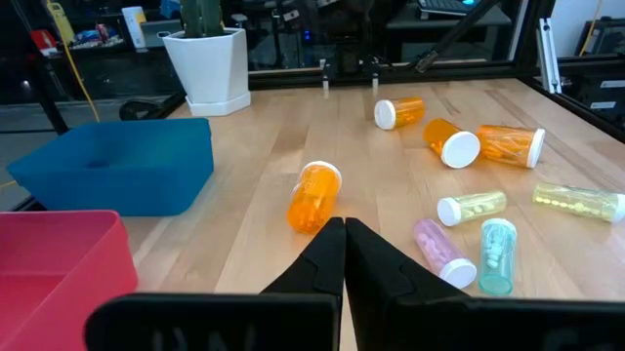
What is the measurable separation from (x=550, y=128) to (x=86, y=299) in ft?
1.930

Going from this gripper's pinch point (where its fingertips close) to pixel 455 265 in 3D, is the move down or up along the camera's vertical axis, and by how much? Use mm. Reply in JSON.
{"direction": "down", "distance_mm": 47}

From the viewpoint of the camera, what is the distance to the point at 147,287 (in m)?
0.272

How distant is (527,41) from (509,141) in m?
0.410

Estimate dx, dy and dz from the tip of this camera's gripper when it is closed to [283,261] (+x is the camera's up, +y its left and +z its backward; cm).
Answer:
(-5.6, 3.9, -17.7)

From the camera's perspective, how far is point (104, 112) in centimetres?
322.5

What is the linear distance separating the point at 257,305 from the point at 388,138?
1.517 ft

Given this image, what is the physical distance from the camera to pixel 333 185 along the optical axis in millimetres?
322

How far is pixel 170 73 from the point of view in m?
3.263

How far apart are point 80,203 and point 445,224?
1.293 ft

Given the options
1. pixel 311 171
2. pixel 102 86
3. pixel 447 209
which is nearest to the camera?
pixel 447 209

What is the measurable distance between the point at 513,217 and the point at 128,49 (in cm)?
217.1

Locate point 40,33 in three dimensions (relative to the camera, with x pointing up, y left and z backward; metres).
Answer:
(0.903, 1.701, -1.940)

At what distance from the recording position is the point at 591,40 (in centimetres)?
283.9

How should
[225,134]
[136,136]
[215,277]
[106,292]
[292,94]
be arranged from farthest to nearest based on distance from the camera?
[292,94], [225,134], [136,136], [215,277], [106,292]

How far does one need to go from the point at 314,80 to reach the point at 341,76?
0.203 feet

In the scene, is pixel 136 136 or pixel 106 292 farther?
pixel 136 136

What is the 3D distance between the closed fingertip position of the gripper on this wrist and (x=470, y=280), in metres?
0.183

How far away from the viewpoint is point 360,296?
0.259 feet

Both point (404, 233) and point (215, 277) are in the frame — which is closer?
point (215, 277)

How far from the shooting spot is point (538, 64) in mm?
654

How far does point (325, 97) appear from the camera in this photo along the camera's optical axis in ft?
2.158

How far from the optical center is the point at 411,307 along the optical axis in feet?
0.162

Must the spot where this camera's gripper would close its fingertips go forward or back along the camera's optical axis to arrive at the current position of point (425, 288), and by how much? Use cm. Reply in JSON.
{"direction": "back", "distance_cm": 4.9}

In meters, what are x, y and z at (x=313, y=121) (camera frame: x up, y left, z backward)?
(0.101, 0.002, -0.555)

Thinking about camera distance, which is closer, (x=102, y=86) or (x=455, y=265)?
(x=455, y=265)

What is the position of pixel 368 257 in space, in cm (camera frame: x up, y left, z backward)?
(-1.8, -1.2, -7.4)
